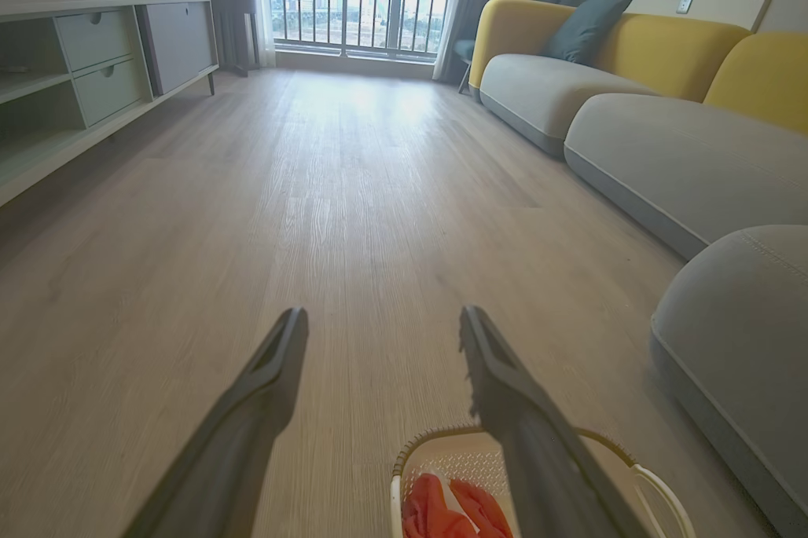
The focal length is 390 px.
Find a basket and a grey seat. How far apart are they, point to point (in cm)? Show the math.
Basket: pixel (458, 450), depth: about 48.6 cm
Grey seat: pixel (776, 319), depth: about 50.1 cm
Gap across the image: about 46.7 cm
Depth gap = 50.1 - 48.6 = 1.5 cm
Distance = sqrt(gap across the image^2 + depth gap^2) = sqrt(46.7^2 + 1.5^2) = 46.7 cm
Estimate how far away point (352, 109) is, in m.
2.34
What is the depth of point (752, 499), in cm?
57.5
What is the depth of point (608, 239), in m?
1.25
